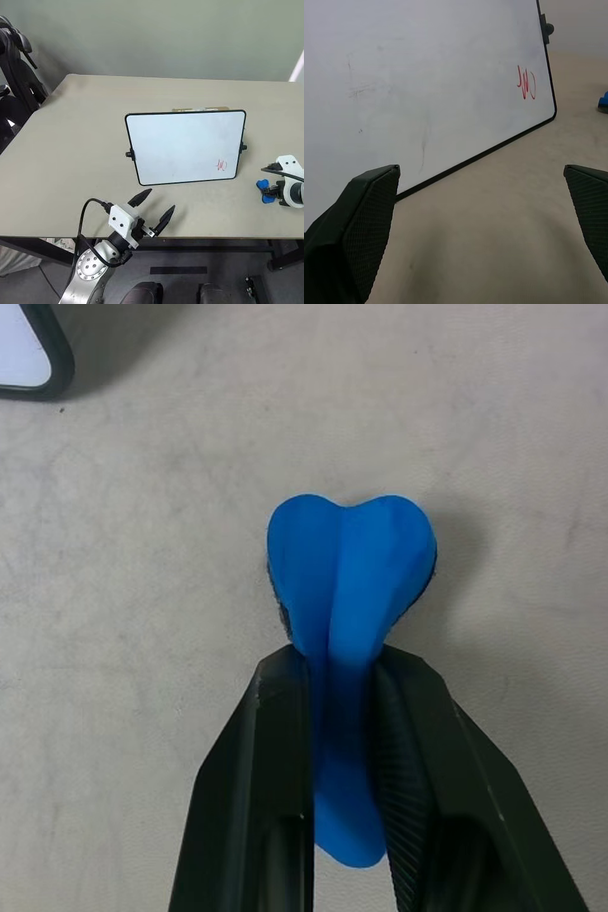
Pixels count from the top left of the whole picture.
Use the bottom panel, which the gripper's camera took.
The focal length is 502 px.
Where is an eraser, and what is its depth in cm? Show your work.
Position in the image: (350, 576)
Endpoints: (351, 507), (351, 865)
Apparent size = 865 - 507 = 358 px
Physical size ≈ 6.7 cm
Distance = focal length × physical size / apparent size = 502 × 6.7 / 358 = 9.4 cm
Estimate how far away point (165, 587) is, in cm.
12.1
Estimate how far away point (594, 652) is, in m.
0.108
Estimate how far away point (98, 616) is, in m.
0.122
